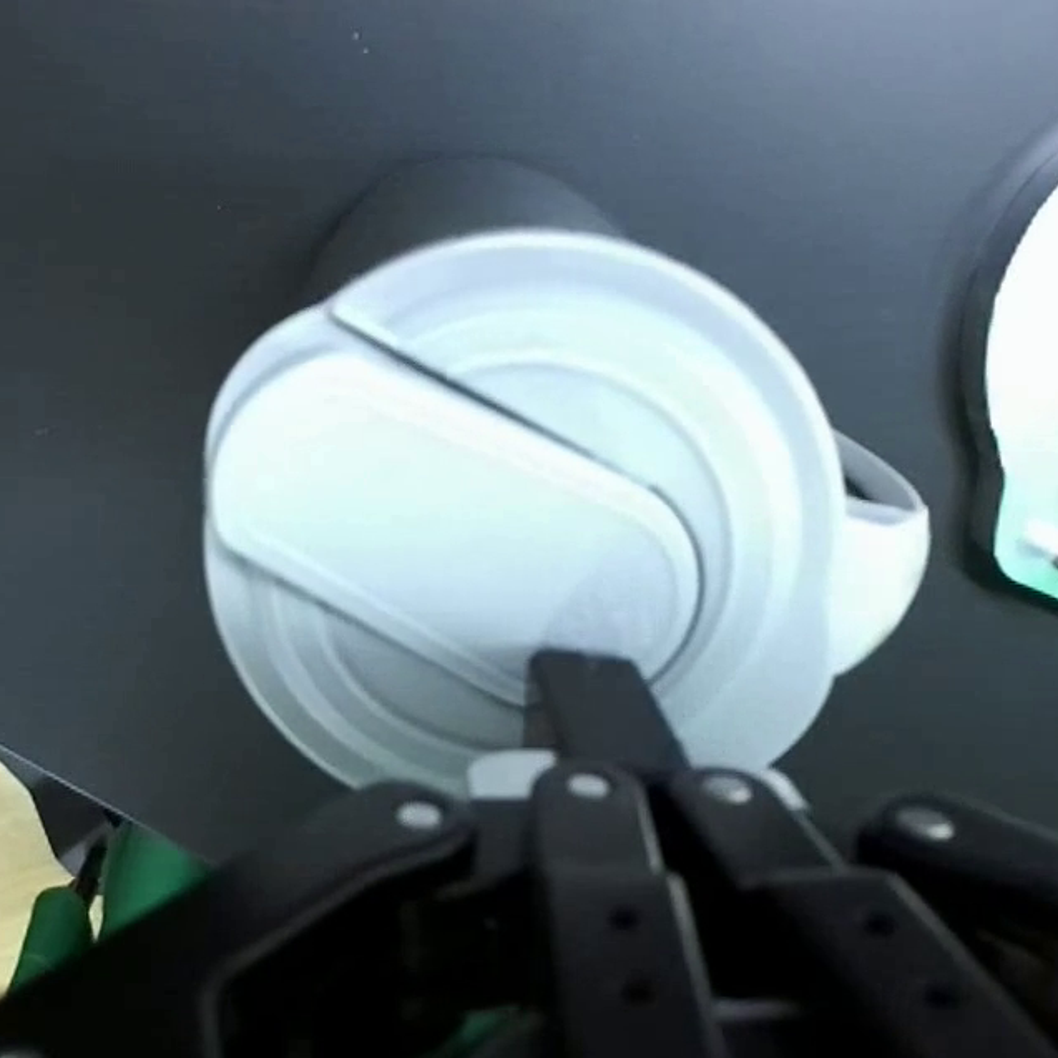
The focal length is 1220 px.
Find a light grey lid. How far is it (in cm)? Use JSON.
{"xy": [746, 412], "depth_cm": 16.0}
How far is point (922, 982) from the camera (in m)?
0.090
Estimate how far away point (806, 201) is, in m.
0.372
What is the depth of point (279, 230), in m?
0.380
